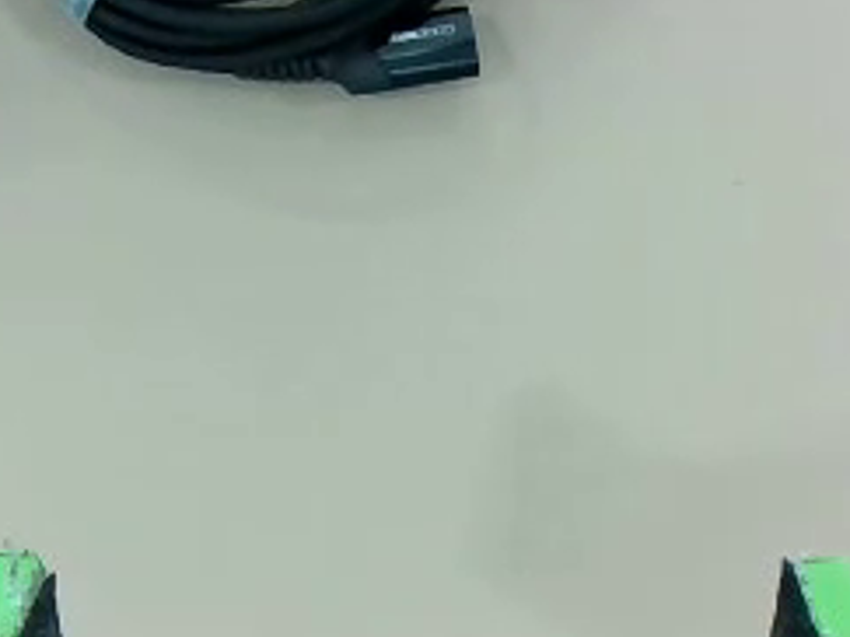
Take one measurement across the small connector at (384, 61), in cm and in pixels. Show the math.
Physical size ~ 3.4 cm
Endpoints: (327, 76), (473, 40)
Size in the image = sqrt((473 - 327)**2 + (76 - 40)**2) = 150 px
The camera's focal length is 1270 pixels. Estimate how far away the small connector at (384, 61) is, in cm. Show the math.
Depth = focal length * physical size / size in the image = 1270 * 3.4 / 150 = 28.8 cm
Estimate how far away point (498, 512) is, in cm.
29.4
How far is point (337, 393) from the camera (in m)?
0.295
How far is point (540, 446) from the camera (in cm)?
29.5
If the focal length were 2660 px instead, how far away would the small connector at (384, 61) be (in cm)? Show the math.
Depth = focal length * physical size / size in the image = 2660 * 3.4 / 150 = 60.3 cm
